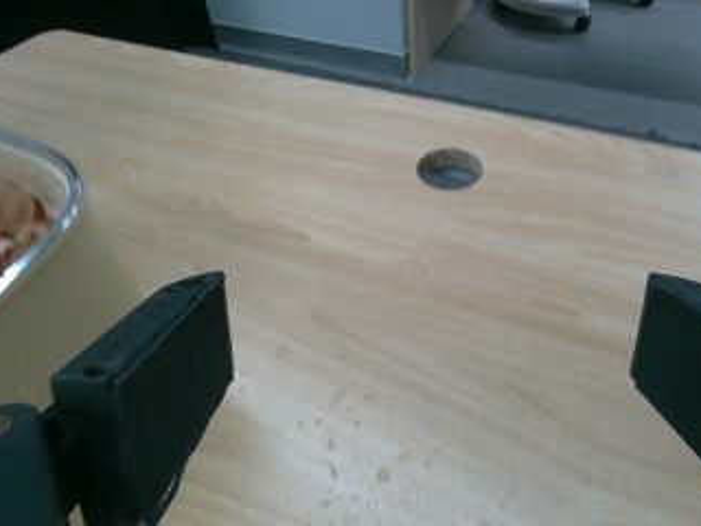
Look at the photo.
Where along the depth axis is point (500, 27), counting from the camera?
About 177 cm.
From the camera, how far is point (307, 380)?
About 26 cm.
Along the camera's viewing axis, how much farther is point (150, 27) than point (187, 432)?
About 145 cm.
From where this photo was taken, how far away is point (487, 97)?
About 148 cm.
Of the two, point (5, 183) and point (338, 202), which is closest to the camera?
Point (5, 183).
